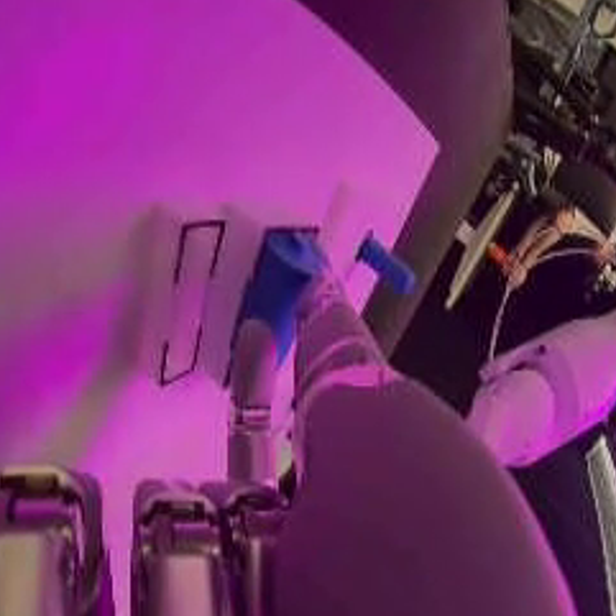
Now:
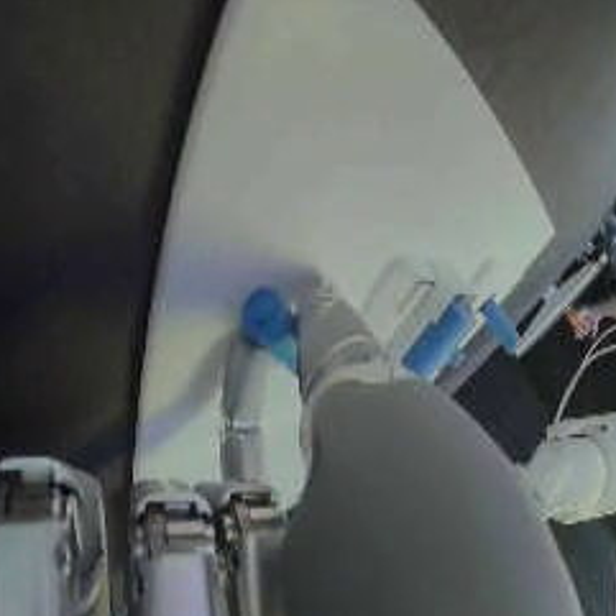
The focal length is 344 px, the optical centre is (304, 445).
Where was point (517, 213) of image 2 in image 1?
[363, 115]
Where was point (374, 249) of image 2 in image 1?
[94, 209]
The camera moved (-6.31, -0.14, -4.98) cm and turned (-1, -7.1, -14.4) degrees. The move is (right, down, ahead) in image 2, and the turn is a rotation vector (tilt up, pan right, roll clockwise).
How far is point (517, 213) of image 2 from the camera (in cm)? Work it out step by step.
Match in image 1: (363, 115)
Lens distortion: too large to triangulate
Estimated depth ≈ 19.2 cm
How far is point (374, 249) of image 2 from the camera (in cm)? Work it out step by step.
Match in image 1: (94, 209)
Lens distortion: too large to triangulate
Estimated depth ≈ 13.2 cm
